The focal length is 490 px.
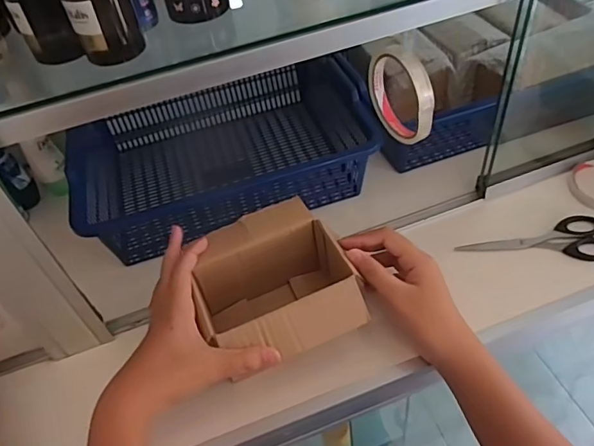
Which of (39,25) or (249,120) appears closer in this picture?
(39,25)

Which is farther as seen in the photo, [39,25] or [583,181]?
[583,181]

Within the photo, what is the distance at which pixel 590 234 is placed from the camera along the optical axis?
51.7 cm

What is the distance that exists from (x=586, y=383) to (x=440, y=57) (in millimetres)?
1172

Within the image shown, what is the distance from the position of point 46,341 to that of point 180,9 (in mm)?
332

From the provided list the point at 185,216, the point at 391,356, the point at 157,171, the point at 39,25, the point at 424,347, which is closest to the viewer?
the point at 39,25

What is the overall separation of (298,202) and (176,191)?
224 millimetres

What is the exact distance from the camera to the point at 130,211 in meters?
0.63

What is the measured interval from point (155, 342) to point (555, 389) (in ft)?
4.60

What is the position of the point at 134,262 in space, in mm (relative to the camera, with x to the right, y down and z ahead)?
(-187, 46, 570)

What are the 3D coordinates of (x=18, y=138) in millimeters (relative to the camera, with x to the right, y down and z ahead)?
(-214, -65, 380)

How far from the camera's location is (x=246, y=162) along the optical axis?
0.67m

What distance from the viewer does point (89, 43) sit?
364mm

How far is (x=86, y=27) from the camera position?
351 mm

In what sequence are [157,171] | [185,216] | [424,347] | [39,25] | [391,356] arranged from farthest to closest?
[157,171] → [185,216] → [391,356] → [424,347] → [39,25]

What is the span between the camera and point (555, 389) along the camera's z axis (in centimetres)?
143.3

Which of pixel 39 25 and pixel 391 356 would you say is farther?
pixel 391 356

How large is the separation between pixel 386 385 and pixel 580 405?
1.19 meters

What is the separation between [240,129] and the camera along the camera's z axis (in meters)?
0.71

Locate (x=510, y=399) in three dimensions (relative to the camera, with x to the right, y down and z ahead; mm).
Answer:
(175, 144, 404)

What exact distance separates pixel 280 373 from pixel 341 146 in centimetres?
31.5

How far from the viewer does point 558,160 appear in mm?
591

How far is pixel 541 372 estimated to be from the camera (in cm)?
146.4
